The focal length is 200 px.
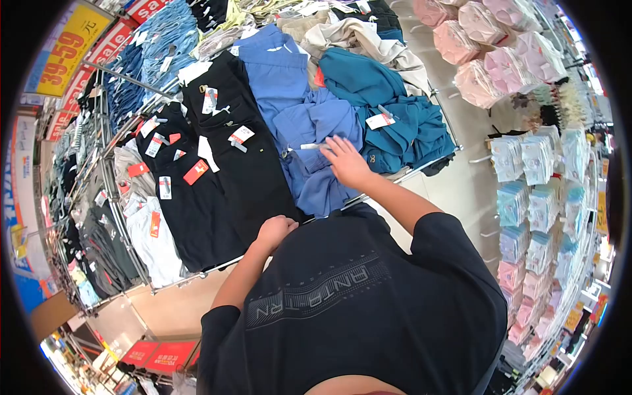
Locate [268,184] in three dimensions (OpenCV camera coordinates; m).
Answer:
(-0.153, -0.045, 0.642)

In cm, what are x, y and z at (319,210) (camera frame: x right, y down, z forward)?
(1.3, 3.7, 66.5)

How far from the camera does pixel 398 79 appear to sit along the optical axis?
53.0 centimetres

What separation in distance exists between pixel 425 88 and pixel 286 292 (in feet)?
2.491

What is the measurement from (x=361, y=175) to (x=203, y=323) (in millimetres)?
515

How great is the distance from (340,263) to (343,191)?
15.70 inches

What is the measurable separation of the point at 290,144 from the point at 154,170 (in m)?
0.539

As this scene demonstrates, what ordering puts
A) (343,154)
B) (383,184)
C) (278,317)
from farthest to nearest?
1. (343,154)
2. (383,184)
3. (278,317)

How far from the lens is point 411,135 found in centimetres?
56.8

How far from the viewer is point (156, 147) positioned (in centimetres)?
56.1

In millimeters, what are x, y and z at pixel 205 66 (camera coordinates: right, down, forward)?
(-383, -464, 519)

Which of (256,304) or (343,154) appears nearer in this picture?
(256,304)

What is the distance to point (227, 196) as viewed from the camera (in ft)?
2.153

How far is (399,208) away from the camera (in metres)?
0.452

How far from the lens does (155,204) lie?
2.105 ft

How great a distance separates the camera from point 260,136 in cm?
61.6

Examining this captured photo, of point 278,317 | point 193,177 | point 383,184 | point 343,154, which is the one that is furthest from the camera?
point 193,177

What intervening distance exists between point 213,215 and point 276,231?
0.290m

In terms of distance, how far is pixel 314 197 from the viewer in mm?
658

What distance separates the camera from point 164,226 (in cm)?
64.1

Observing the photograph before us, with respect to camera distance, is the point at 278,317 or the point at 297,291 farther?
the point at 297,291

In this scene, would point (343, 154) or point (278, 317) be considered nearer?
point (278, 317)

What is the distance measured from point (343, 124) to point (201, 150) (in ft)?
1.590
